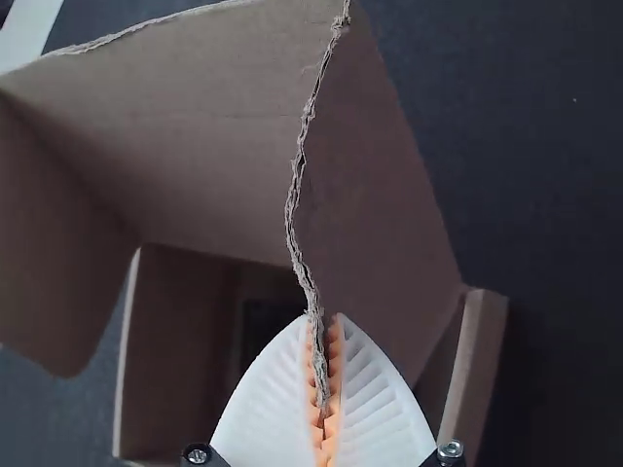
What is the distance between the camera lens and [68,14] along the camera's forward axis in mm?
519

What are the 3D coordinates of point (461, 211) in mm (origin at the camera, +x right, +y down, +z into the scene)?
(76, -18, 278)

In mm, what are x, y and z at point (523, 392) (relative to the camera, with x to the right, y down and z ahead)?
(104, 75, 247)

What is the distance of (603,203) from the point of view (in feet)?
0.790

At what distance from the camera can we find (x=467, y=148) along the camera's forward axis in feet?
0.923

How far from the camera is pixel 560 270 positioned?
0.813ft

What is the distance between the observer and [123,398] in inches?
10.11

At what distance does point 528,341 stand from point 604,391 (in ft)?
0.172

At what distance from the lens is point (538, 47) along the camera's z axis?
0.878 feet

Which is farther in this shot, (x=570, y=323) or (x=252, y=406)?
(x=570, y=323)

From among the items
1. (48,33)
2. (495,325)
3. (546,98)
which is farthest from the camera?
(48,33)

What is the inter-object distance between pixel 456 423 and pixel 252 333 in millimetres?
158

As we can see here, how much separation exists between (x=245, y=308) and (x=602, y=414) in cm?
21.5

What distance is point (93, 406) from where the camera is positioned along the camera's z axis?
393 mm

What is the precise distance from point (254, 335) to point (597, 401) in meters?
0.198

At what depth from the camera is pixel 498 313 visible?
0.236 meters

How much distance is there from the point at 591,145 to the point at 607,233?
49 mm

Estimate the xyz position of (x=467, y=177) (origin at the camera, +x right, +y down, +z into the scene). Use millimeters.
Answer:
(80, -37, 279)

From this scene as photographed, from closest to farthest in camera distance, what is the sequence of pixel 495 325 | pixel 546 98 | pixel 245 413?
pixel 245 413 < pixel 495 325 < pixel 546 98

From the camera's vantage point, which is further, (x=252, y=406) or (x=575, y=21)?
(x=575, y=21)

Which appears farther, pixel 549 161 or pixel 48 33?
pixel 48 33

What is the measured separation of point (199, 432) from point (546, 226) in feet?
0.759

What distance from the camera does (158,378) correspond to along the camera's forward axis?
0.910 ft
